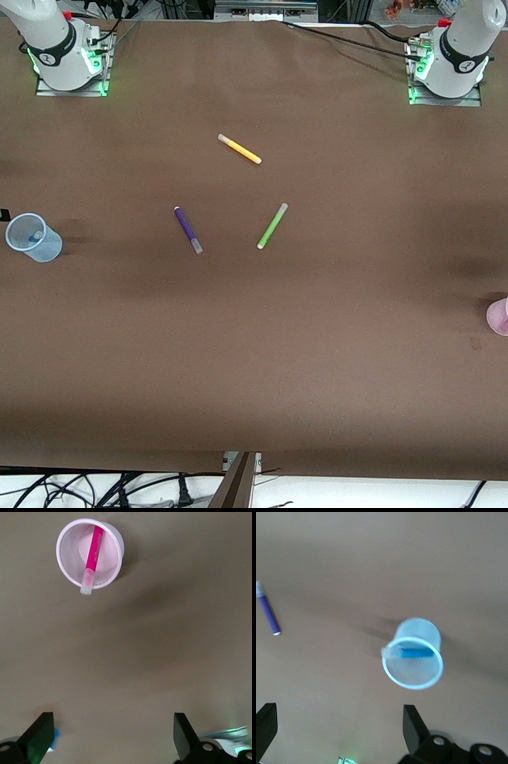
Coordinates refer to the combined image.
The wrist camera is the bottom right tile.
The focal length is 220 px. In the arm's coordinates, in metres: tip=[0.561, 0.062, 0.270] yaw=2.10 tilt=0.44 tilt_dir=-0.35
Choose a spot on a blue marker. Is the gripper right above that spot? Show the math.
Blue marker: pixel (417, 651)
Where the gripper would land: (399, 610)
Gap right in the image: about 0.043 m
Gap up in the image: about -0.054 m
Image right, in the arm's axes = (cos(yaw), sin(yaw)) = (cos(2.10), sin(2.10)) = (-0.505, 0.863)
Image up, in the arm's axes = (-sin(yaw), cos(yaw)) = (-0.863, -0.505)
Move = gap right * image right + gap up * image up = 0.043 * (-0.505, 0.863) + (-0.054) * (-0.863, -0.505) = (0.025, 0.064) m
New position = tip + move = (0.561, 0.062) + (0.025, 0.064) = (0.586, 0.126) m
Distance to move = sqrt(0.025^2 + 0.064^2) = 0.069 m
Lined up (within 0.02 m)? 0.069 >= 0.02, so no
